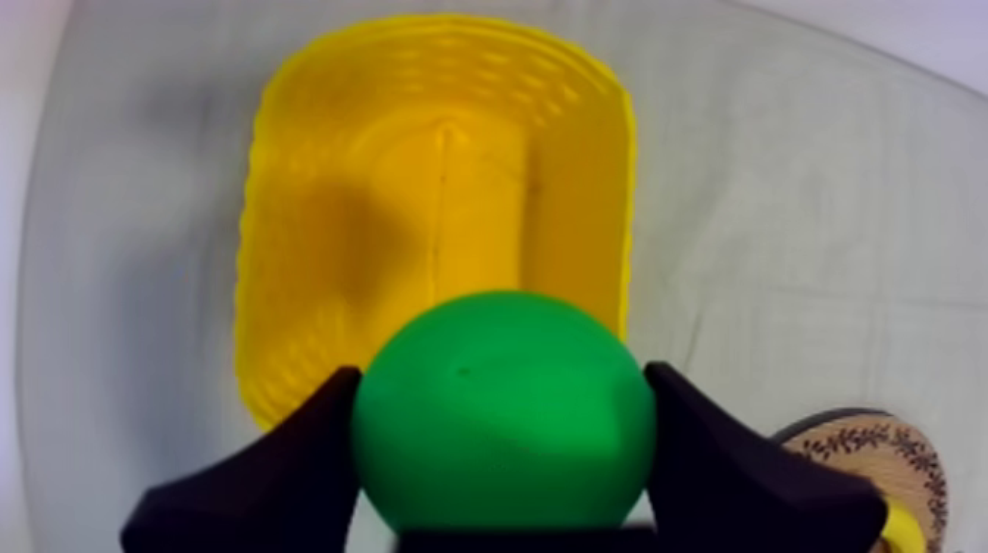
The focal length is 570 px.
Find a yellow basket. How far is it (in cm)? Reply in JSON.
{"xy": [444, 146], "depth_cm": 36.2}
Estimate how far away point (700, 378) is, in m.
0.386
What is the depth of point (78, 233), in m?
0.359
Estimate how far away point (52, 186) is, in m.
0.356
